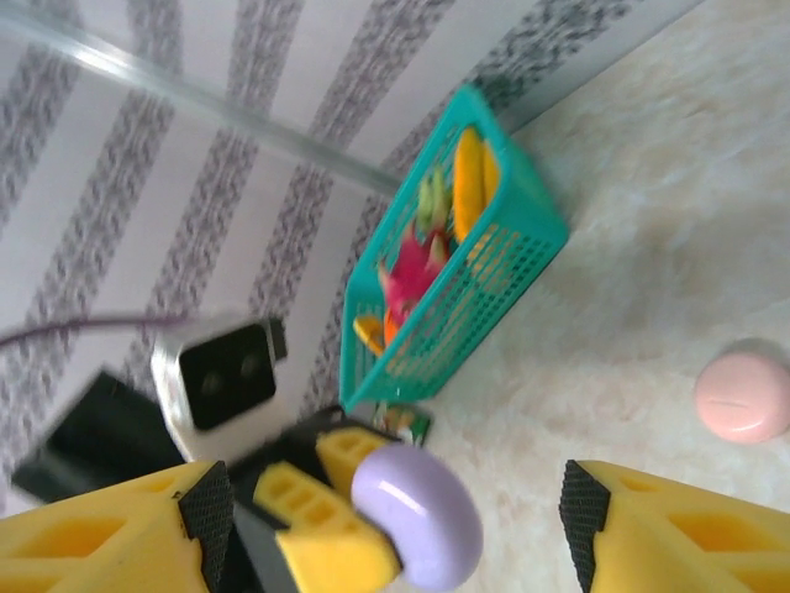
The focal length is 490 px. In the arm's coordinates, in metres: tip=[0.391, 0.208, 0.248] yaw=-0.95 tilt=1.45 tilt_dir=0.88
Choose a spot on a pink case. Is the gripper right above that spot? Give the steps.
Pink case: at (741, 395)
Where the gripper would land: right of the picture
Error right in the picture ~ -0.026 m
Error up in the picture ~ 0.107 m
Picture right, in the arm's axes = (cos(yaw), sin(yaw)) = (cos(-0.95), sin(-0.95)) = (0.582, -0.813)
Picture up, in the arm's axes = (-sin(yaw), cos(yaw)) = (0.813, 0.582)
Move = error right * picture right + error up * picture up = -0.026 * (0.582, -0.813) + 0.107 * (0.813, 0.582) = (0.072, 0.083) m
Goal = tip + move = (0.391, 0.208) + (0.072, 0.083) = (0.463, 0.291) m
Length of the move = sqrt(0.072**2 + 0.083**2) = 0.110 m
Lined up (within 0.02 m)? 0.110 >= 0.02, so no
